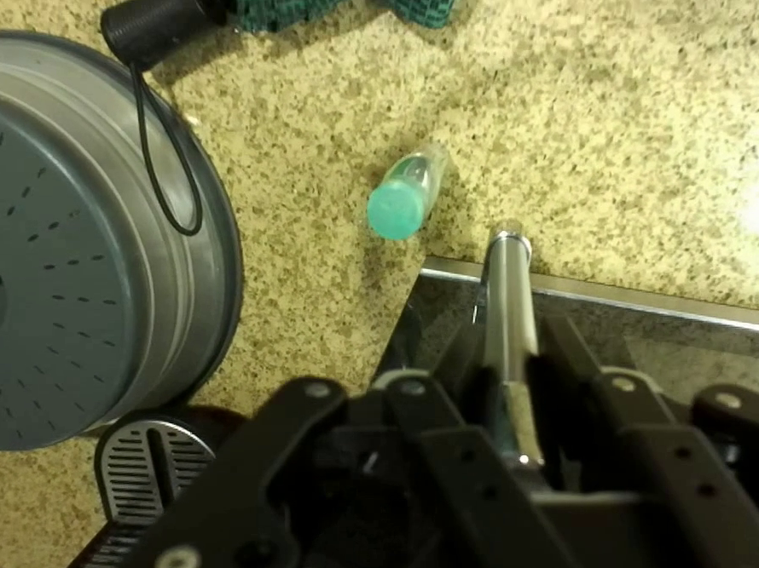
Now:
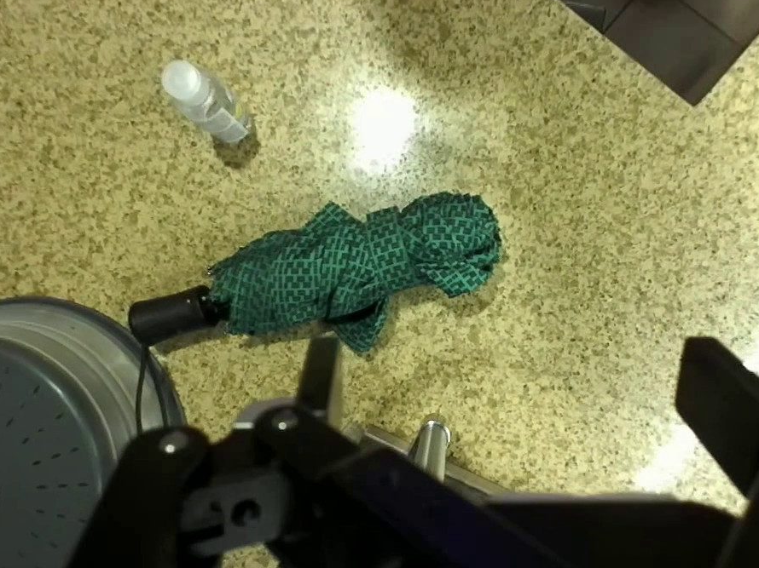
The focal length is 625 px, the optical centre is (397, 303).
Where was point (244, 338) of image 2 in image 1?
[267, 44]
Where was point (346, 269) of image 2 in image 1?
out of view
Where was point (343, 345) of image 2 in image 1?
[406, 32]
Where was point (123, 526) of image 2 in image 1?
on the gripper
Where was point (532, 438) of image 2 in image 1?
[692, 127]
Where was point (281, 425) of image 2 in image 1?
on the gripper
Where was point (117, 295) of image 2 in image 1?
[86, 10]
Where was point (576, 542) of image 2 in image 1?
on the gripper
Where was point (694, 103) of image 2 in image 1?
out of view
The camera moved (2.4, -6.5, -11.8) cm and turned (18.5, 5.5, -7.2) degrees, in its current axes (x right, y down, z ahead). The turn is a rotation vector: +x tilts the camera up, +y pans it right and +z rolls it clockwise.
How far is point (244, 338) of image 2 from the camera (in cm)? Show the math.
Same point in image 1: (267, 44)
Lens distortion: small
Corrected for the turn = (267, 44) rotated by (-18.5, -5.5, 7.2) degrees = (235, 239)
Disparity in y = 239 - 338 = -99 px
Pixels from centre = 239 - 303 = -64 px
Depth = (focal length * move down - pixels from centre * move ahead) / disparity = (625 * (-6.5) - (-64) * (-11.8)) / (-99) = (-4062.5 - 755.2) / (-99) = -4817.7 / (-99) = 48.7 cm
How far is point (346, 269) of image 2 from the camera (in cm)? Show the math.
Same point in image 1: out of view, so can't triangulate
Depth: about 42.3 cm
